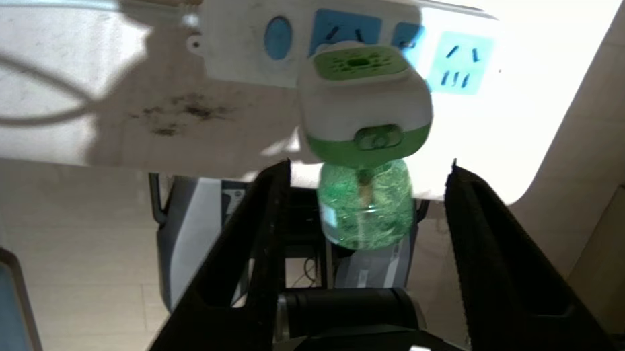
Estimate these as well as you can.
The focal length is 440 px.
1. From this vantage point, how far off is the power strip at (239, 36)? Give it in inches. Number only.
8.9
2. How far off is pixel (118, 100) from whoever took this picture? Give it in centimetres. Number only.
25.9
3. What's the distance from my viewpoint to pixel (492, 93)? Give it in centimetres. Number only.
29.1
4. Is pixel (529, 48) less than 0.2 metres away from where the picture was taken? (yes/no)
no
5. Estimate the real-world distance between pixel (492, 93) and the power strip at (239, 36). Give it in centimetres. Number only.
17.1
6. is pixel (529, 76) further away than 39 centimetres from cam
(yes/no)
no
